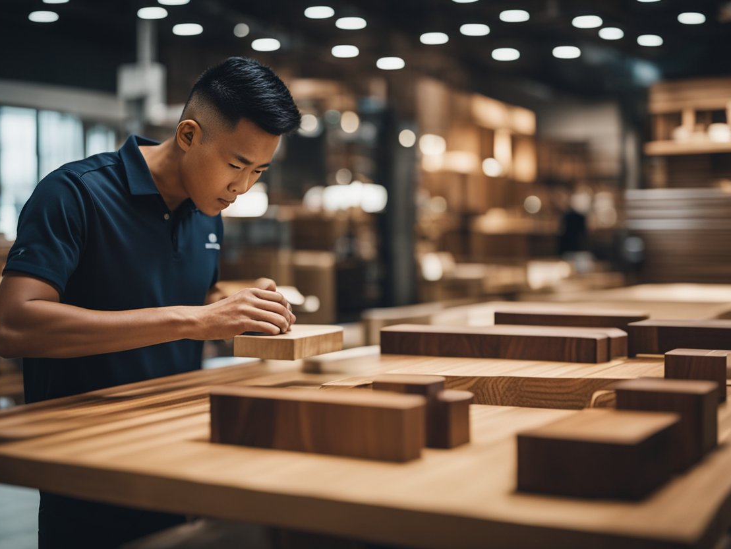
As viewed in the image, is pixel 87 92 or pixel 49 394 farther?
pixel 87 92

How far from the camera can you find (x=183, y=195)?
1805 mm

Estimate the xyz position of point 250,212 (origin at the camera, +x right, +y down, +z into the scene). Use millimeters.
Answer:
(-1265, -687, 9299)

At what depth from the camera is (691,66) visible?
21.3 ft

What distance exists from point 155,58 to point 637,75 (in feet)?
22.6

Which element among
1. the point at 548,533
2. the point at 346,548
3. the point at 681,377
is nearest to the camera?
the point at 548,533

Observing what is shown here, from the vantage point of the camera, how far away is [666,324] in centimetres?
174

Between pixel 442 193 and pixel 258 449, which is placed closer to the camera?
pixel 258 449

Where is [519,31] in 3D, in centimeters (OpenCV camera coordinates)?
(96, -151, 521)

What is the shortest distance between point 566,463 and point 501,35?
15.6 feet

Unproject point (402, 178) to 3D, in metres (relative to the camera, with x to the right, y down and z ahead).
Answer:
(0.42, -1.09, 9.52)

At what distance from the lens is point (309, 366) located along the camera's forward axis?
5.26ft

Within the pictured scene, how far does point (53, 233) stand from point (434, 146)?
30.4ft

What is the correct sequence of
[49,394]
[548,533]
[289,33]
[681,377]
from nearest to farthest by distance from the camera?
[548,533] < [681,377] < [49,394] < [289,33]

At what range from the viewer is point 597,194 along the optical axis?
14089 mm

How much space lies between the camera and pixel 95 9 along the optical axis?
4.84 metres

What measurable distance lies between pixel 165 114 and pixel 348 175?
169 inches

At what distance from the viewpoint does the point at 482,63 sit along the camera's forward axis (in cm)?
1177

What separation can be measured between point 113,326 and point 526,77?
517 inches

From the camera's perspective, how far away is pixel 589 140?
555 inches

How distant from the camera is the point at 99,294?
5.53 ft

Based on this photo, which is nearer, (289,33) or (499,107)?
(289,33)

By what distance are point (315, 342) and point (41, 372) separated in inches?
22.5
